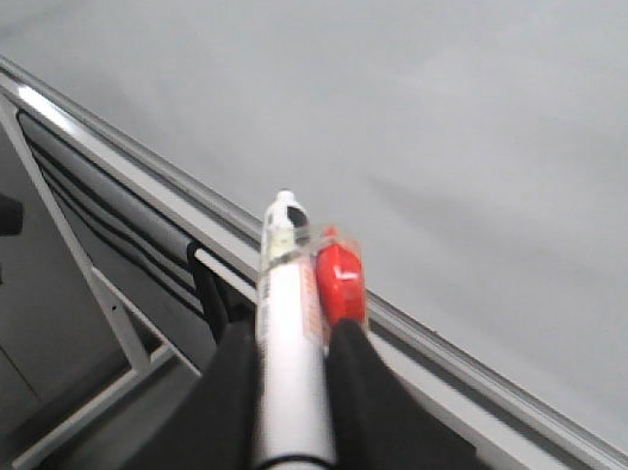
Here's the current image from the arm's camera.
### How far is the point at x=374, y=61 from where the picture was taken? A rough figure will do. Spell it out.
twenty-three centimetres

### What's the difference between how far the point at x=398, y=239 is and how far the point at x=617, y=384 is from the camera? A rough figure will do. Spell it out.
five centimetres

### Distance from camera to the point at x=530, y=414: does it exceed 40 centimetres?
no

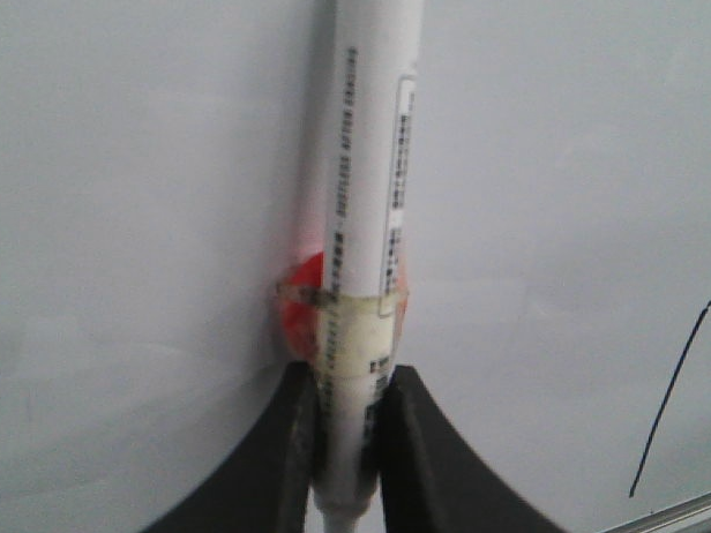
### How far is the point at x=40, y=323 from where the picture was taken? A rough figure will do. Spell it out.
eleven centimetres

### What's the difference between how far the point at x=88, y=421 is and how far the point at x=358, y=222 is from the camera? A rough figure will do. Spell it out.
two centimetres

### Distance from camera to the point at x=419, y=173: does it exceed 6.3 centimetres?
yes

